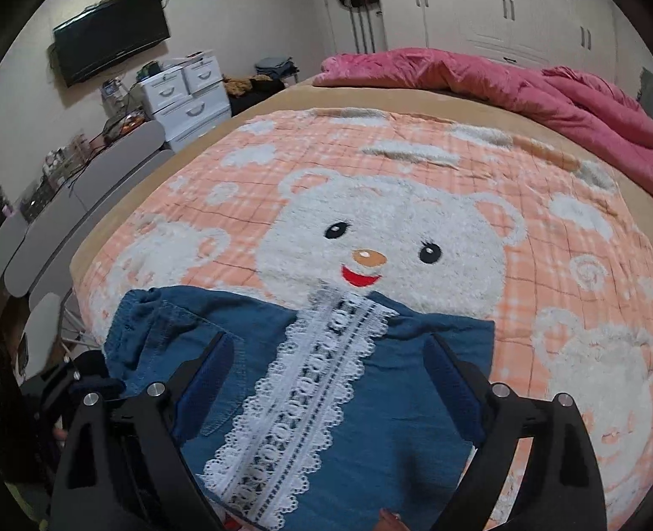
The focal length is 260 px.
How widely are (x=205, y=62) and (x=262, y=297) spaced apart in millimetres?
1676

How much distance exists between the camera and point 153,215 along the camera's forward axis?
420 mm

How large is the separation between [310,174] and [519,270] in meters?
0.337

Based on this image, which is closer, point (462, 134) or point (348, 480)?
point (348, 480)

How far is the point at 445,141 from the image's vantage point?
0.425 meters

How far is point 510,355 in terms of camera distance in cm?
17.7

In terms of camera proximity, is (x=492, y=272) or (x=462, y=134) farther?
(x=462, y=134)

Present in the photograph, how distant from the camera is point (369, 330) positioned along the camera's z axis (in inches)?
7.75

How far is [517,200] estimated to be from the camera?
0.966 feet

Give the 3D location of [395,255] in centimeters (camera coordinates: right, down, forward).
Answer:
(7.5, -1.1, 27.7)

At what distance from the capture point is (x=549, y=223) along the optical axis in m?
0.260

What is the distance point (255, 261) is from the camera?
0.303 meters

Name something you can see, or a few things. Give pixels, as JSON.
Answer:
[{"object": "pink duvet", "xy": [520, 85]}, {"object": "wall television", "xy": [111, 34]}]

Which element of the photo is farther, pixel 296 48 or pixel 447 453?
pixel 296 48

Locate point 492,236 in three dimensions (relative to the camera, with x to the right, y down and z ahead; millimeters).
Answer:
(201, -36, 267)

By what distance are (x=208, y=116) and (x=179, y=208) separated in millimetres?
1303

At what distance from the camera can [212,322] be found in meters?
0.229

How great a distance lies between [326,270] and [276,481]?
21.0 centimetres
